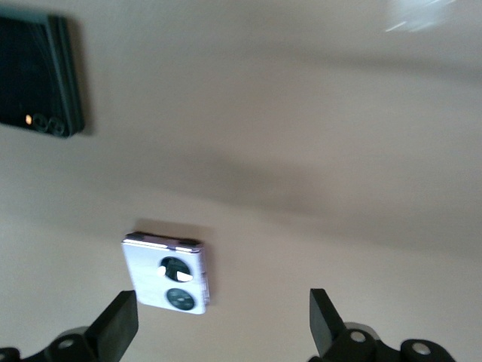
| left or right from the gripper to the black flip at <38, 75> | Left |
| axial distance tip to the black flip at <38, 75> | 1.9 inches |
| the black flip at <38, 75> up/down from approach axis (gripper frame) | 5.3 inches up |
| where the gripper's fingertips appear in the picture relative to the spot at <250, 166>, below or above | Below |
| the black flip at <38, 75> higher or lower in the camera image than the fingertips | Higher |
